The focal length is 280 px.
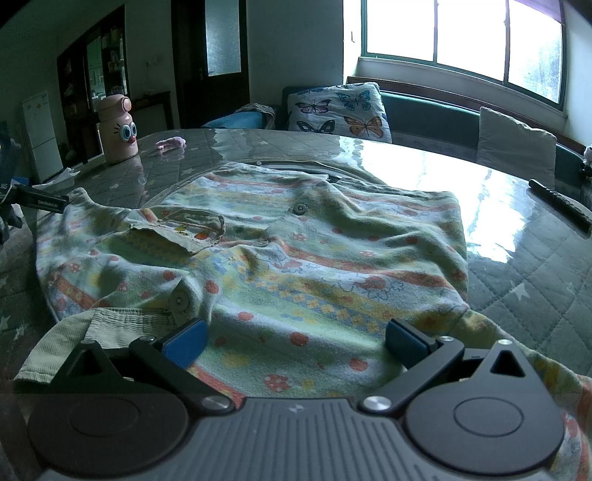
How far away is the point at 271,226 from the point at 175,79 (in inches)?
110.36

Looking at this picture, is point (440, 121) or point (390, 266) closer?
point (390, 266)

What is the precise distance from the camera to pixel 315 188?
29.2 cm

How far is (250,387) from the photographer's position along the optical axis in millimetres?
123

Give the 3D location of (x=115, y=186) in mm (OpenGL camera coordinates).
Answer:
(-295, 113, -368)

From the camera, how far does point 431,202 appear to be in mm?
276

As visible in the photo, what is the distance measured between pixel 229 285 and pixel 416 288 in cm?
12.4

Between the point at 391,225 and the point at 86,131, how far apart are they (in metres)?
4.787

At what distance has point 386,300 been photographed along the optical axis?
0.167 meters

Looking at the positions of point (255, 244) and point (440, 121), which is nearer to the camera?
point (255, 244)

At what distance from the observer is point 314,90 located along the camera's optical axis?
1555 millimetres

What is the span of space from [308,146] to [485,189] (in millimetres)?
316

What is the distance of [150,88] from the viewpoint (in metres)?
2.243

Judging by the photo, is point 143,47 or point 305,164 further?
point 143,47

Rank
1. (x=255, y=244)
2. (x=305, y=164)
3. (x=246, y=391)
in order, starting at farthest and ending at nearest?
(x=305, y=164), (x=255, y=244), (x=246, y=391)

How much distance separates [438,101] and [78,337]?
2137mm

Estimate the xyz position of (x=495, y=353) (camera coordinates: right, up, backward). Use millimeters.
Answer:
(64, -31, -67)

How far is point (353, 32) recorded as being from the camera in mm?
1691

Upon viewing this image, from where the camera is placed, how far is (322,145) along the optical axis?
479 millimetres

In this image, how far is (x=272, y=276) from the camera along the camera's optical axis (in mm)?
194

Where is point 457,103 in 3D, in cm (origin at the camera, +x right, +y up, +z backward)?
(126.8, 119.2, -163.2)

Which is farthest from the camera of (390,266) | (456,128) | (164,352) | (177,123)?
(177,123)

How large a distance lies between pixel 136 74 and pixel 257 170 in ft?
10.390
